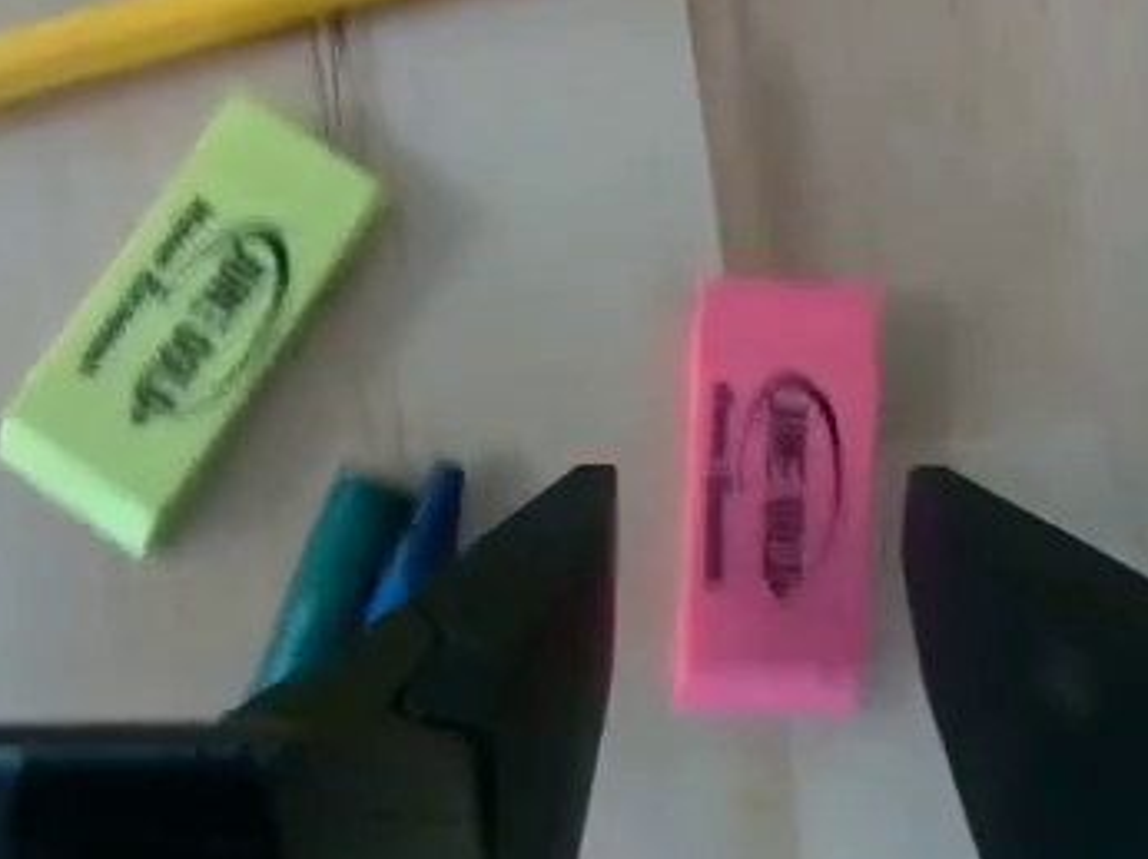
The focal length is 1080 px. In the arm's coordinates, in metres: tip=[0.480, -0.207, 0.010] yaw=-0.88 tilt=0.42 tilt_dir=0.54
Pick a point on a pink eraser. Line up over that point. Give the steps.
Pink eraser: pixel (788, 336)
Going straight down, the gripper lands at: (770, 516)
Gap right in the picture ~ 0.002 m
Gap up in the picture ~ 0.020 m
Picture right, in the arm's axes = (cos(yaw), sin(yaw)) = (cos(-0.88), sin(-0.88)) = (0.637, -0.771)
Picture up, in the arm's axes = (-sin(yaw), cos(yaw)) = (0.771, 0.637)
Move = gap right * picture right + gap up * picture up = 0.002 * (0.637, -0.771) + 0.020 * (0.771, 0.637) = (0.017, 0.011) m
New position = tip + move = (0.480, -0.207) + (0.017, 0.011) = (0.497, -0.196) m
Length of the move = sqrt(0.017**2 + 0.011**2) = 0.02025 m
Lined up before moving (within 0.02 m)? 0.02025 >= 0.02, so no
